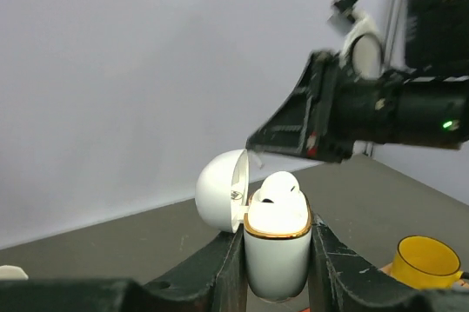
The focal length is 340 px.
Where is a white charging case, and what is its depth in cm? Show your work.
Position in the image: (277, 260)
Opposite edges: (218, 156), (306, 280)
Size in pixels = √((306 - 218)² + (280 - 156)²) = 152 px
Physical size ≈ 5.3 cm
Depth = focal length × physical size / size in pixels = 340 × 5.3 / 152 = 11.9 cm
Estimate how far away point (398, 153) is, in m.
1.017
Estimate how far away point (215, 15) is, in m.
0.665
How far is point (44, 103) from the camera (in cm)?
56.3
